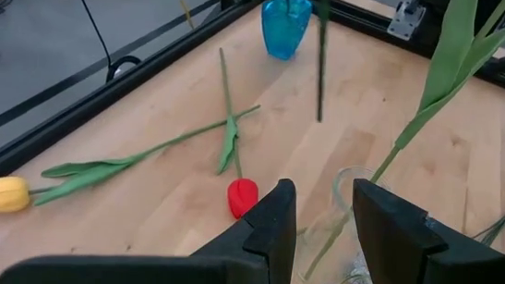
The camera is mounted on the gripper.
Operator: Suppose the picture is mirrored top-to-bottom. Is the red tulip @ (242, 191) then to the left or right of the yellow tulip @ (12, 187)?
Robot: right
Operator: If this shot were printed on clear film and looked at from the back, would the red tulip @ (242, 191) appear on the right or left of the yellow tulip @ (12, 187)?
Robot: left
